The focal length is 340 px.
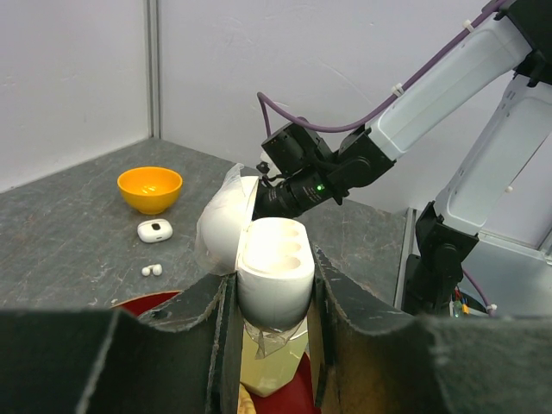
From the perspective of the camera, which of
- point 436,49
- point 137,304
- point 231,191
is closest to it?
point 231,191

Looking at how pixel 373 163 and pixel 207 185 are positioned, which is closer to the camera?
pixel 373 163

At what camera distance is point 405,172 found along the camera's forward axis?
0.775 m

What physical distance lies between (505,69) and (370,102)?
0.399 m

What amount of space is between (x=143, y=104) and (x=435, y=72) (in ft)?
2.572

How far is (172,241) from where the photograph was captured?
1.866 ft

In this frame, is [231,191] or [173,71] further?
[173,71]

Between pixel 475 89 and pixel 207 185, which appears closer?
pixel 475 89

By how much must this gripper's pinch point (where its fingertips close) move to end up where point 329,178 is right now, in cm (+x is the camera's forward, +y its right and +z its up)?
(29.1, 6.5, 5.8)

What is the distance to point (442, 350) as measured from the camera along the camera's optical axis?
0.105 ft

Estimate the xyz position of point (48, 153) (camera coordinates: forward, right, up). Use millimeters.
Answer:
(702, -488, 116)

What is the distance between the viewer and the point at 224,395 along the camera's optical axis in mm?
78

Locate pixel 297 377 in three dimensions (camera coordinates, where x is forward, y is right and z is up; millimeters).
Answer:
(381, 18, -192)

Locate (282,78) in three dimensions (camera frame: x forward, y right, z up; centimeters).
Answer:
(78.6, 0.3, 30.2)

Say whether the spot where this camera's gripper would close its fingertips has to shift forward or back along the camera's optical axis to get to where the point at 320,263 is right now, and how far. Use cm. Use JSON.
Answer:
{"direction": "back", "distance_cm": 3.1}

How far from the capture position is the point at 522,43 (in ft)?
1.089

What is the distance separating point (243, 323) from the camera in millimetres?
113

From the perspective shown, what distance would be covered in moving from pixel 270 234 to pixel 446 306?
1.622 ft

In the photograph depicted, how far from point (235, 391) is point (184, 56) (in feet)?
2.977

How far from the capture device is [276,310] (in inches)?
3.94

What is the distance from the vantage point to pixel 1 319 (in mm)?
34

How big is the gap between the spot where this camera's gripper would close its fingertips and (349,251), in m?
0.495

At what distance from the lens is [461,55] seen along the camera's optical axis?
1.158 feet

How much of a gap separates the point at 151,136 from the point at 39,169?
34.3 centimetres

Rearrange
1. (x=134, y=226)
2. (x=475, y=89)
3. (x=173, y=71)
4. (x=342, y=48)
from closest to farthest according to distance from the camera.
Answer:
(x=475, y=89) → (x=134, y=226) → (x=342, y=48) → (x=173, y=71)

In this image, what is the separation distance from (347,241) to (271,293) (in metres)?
0.565

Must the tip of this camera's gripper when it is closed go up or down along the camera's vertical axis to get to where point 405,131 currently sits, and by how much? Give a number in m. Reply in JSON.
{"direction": "up", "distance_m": 0.110}
